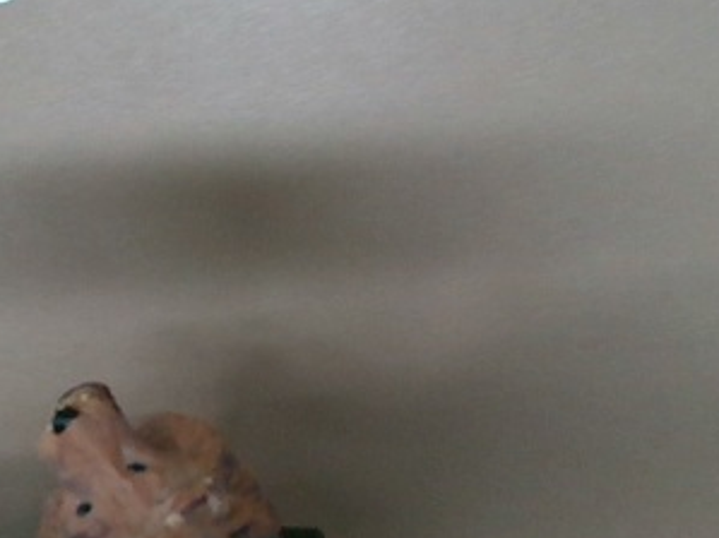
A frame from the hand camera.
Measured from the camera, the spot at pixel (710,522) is 9 inches away.
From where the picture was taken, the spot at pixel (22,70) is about 7 inches away.
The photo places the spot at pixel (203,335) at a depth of 8 inches.
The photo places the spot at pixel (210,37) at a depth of 8 inches.
